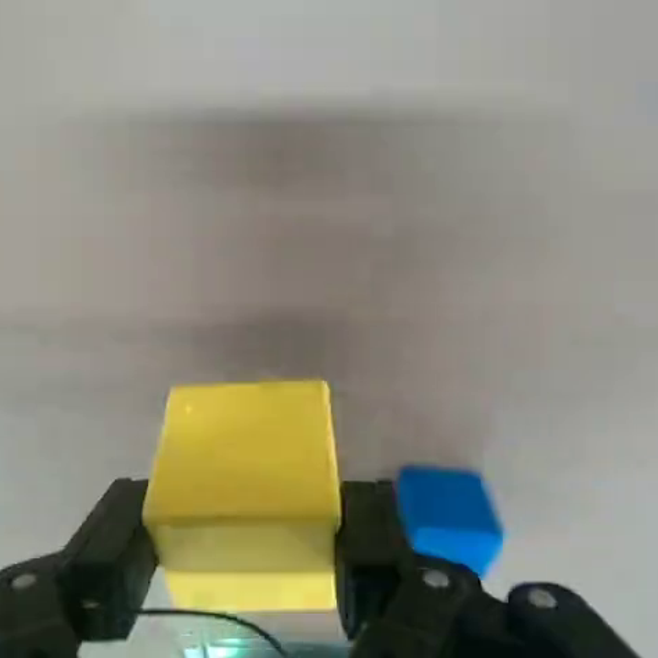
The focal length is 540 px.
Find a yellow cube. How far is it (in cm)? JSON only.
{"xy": [247, 471], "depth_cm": 12.9}
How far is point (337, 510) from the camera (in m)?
0.119
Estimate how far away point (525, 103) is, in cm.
22.4
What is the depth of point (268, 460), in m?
0.131
